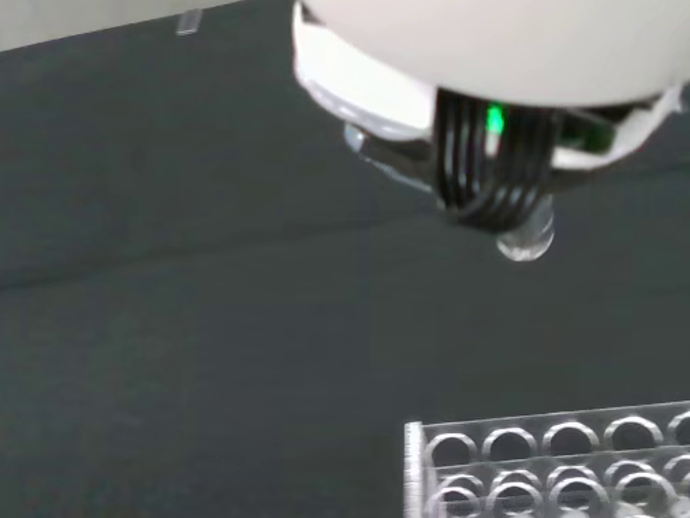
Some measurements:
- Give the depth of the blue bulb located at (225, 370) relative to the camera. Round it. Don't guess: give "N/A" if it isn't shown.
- N/A
- Give the pixel coordinates of the rack. Don't guess: give "N/A" if it isn't shown.
- (603, 514)
- How far off is the spot at (6, 339) from whoever took this picture? Round it.
- 55 centimetres
